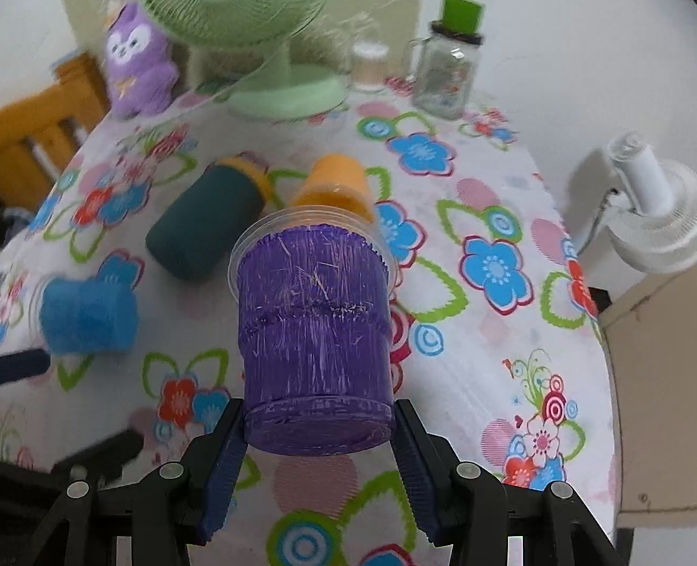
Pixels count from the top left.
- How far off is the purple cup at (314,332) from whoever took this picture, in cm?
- 9.9 cm
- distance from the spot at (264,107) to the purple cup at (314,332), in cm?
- 40.8 cm
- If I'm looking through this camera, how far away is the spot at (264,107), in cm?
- 39.7 cm
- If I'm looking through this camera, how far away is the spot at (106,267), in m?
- 0.270 m
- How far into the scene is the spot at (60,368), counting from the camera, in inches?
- 8.3 in
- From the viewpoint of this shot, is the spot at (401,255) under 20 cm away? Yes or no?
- no
